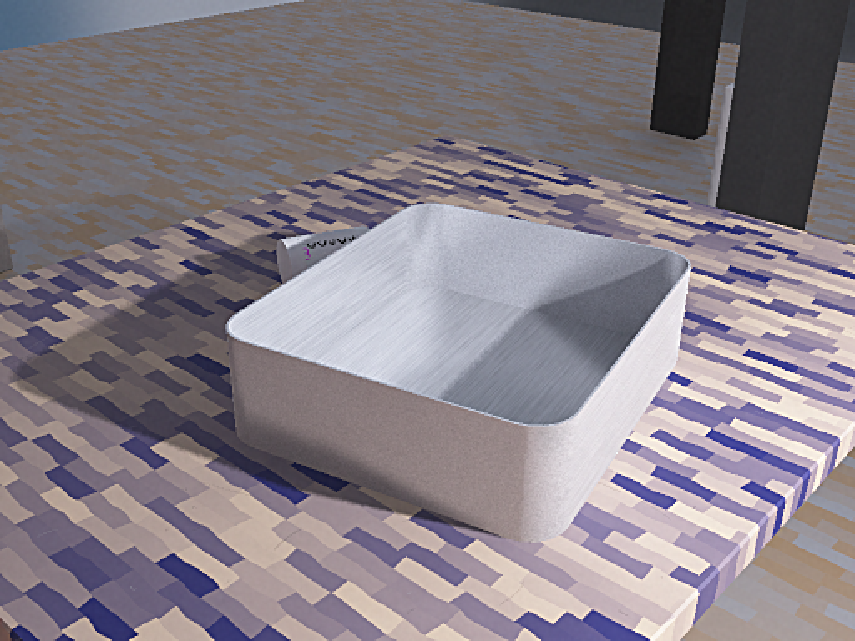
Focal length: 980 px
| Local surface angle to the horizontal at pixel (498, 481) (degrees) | 90° |
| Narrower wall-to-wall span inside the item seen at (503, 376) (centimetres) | 26.3 cm |
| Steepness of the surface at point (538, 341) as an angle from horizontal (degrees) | 0° |
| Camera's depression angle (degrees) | 28° |
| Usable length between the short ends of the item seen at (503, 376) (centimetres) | 30.1 cm |
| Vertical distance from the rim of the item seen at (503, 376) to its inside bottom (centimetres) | 8.7 cm |
